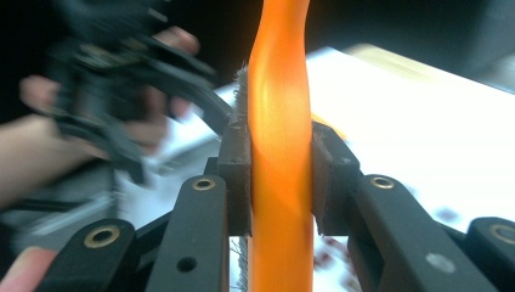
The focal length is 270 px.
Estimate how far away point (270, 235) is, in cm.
8.5
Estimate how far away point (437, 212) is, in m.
0.27
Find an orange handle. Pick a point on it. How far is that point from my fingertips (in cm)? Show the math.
Where the fingertips would meet: pixel (277, 161), depth ≈ 11.2 cm
Orange handle: pixel (279, 91), depth ≈ 8.2 cm
Ahead = object depth - fingertip depth = 8.2 - 11.2 = -3.0 cm
Right of the fingertips ≈ -0.2 cm
Down from the fingertips ≈ -2.3 cm
Total distance = √(ahead² + right² + down²) = √((-3.0)² + (-0.2)² + (-2.3)²) = 3.8 cm
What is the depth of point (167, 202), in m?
0.33
